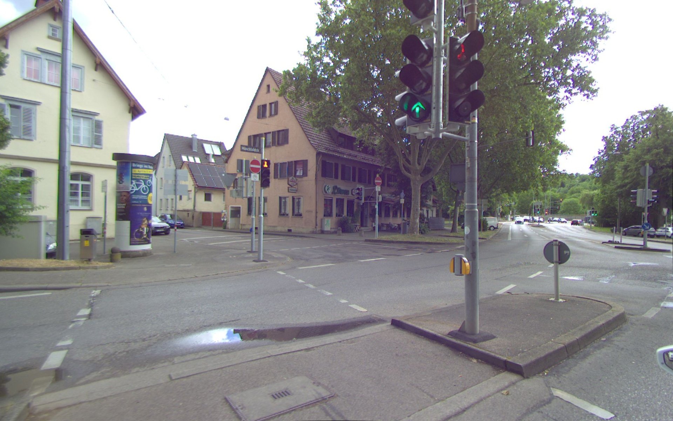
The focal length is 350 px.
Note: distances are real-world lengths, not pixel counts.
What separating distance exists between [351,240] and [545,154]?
25.8 meters

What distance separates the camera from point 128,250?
14292 millimetres

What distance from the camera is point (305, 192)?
28.5 meters

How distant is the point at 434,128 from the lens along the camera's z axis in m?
3.89

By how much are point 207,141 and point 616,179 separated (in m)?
63.6

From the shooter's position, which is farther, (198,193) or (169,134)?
(169,134)

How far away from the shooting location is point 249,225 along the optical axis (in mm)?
32969

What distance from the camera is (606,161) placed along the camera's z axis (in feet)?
212

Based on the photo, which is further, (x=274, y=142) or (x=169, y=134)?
(x=169, y=134)

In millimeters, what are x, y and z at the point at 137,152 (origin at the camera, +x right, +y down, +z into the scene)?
(-8347, -2415, 14291)

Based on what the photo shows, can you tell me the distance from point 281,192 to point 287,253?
16668mm

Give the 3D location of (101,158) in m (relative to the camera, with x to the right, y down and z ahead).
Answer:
(-14.87, -3.31, 21.57)

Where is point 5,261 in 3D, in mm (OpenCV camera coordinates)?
(-8058, 1126, 8332)

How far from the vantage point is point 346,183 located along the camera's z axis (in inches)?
1249

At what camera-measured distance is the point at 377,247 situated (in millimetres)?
17172

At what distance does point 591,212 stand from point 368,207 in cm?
6690

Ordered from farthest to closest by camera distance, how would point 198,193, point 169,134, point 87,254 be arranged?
point 169,134 > point 198,193 > point 87,254

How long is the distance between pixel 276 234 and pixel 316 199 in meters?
5.10

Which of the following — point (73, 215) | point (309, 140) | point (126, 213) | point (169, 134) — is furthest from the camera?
point (169, 134)

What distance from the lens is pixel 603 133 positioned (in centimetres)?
6766

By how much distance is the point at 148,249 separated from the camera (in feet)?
49.4

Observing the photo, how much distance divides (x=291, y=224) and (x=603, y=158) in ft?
225

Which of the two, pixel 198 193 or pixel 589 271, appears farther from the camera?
pixel 198 193
